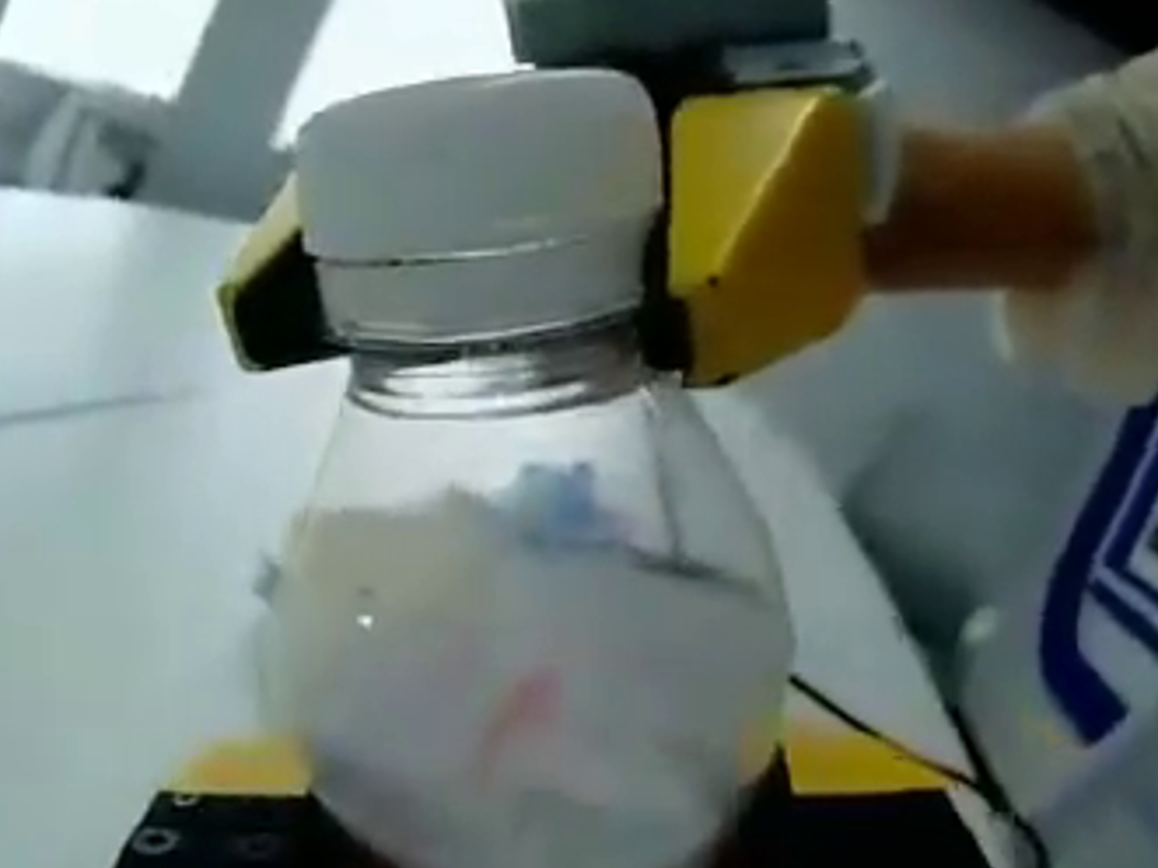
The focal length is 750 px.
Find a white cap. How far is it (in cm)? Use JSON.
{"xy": [474, 208], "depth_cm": 6.4}
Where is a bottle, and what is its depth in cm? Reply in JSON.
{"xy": [530, 621], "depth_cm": 6.9}
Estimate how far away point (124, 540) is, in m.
0.281
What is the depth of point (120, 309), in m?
0.550
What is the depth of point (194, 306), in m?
0.653
